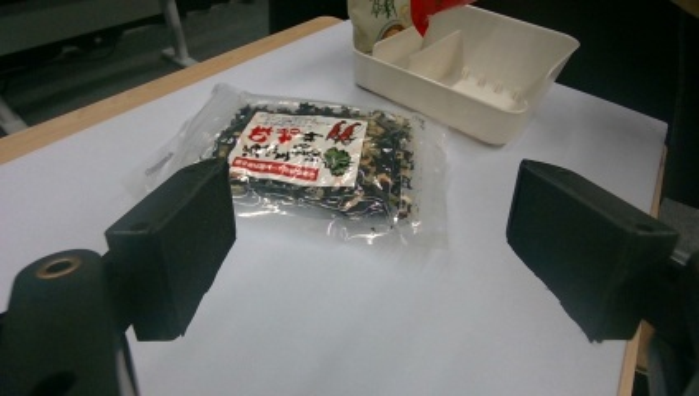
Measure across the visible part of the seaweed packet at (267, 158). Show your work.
Actual span ≈ 27.3 cm
Endpoints: (168, 143), (442, 186)
Span in pixels = √((442 − 168)² + (186 − 143)²) = 277 px
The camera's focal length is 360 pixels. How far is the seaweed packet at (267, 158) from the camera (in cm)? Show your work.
Distance = focal length × actual span / span in pixels = 360 × 27.3 / 277 = 35.5 cm
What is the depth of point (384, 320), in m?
0.25
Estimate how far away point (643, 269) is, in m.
0.07
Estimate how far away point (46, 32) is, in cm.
133.8
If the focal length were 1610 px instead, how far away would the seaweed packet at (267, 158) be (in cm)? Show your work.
Distance = focal length × actual span / span in pixels = 1610 × 27.3 / 277 = 158.7 cm
